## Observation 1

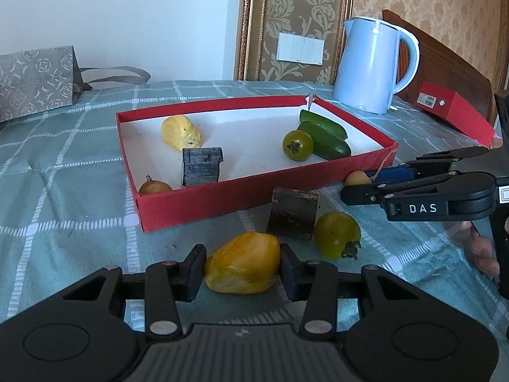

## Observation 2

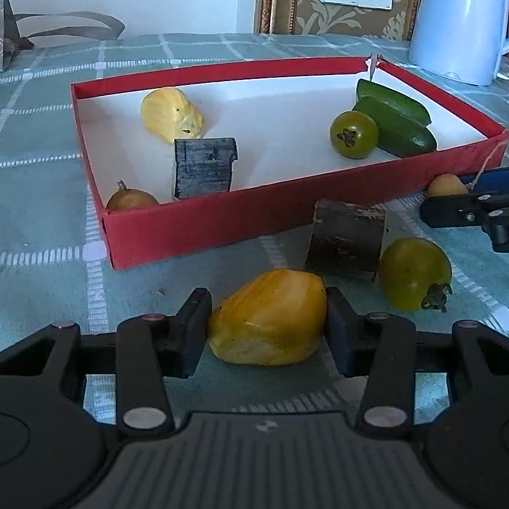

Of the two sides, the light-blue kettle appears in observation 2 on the right.
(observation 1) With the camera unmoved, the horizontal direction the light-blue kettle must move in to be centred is left.
